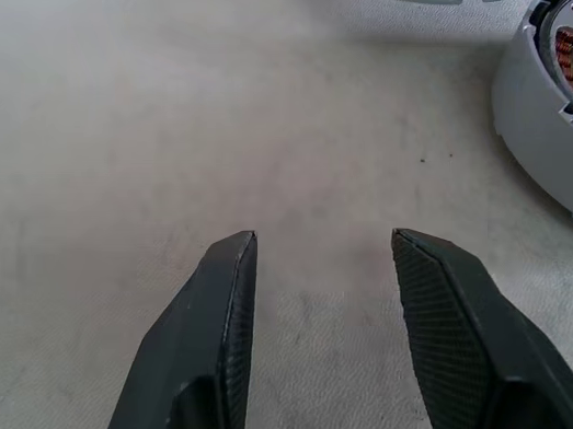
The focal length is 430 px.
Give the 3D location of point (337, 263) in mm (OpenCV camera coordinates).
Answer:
(13, 12, 110)

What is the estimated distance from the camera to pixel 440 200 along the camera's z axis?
0.392 ft

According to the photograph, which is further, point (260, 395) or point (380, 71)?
point (380, 71)

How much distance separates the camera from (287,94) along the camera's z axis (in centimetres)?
13.9

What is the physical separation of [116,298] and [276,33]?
106 mm

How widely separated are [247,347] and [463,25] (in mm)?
139

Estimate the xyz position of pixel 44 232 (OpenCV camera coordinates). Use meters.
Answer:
(-0.065, 0.005, 0.114)

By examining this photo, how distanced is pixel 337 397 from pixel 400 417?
1.3 centimetres

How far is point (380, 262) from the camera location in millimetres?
110

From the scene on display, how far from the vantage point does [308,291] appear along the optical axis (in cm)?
10.6

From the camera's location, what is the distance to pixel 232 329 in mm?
76

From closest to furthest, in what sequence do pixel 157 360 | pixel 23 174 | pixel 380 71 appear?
pixel 157 360 → pixel 23 174 → pixel 380 71

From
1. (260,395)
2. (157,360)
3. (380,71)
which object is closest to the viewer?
(157,360)

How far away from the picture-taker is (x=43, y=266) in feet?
0.357

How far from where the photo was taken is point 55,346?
9.9 cm

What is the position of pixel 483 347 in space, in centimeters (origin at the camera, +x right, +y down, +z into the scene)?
(2.9, 1.9, 6.3)

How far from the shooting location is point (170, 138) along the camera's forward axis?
0.130 metres

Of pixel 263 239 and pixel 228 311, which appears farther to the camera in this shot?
pixel 263 239

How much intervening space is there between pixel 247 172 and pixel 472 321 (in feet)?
0.246

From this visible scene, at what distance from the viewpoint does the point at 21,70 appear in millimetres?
144

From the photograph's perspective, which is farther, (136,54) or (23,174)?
(136,54)

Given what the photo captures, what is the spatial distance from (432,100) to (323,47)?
0.042 m

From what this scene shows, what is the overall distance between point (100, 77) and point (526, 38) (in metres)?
0.131
